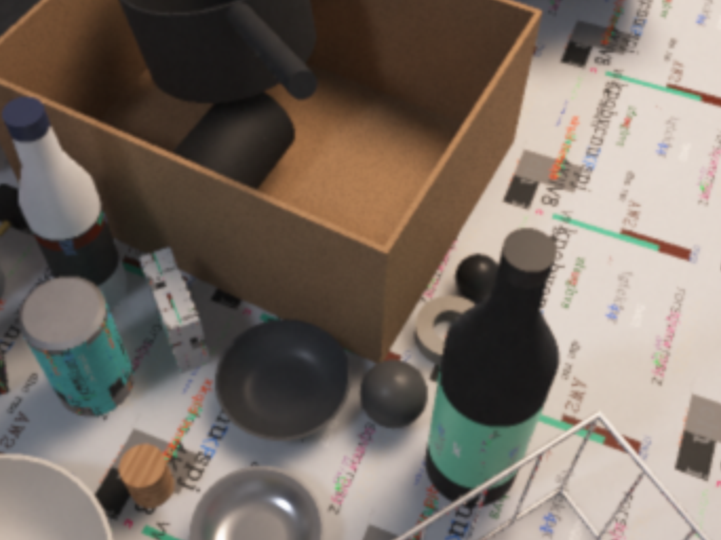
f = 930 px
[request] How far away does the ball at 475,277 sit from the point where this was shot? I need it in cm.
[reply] ~82.5 centimetres.
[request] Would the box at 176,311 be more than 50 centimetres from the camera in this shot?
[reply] Yep.
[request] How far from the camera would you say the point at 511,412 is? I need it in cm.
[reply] ~60.3 centimetres.
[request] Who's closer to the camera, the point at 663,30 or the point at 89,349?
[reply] The point at 89,349.
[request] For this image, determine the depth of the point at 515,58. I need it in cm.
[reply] ~80.4 centimetres.
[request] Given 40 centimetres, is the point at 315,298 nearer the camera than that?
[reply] Nope.
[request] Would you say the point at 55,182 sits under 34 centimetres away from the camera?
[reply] Nope.
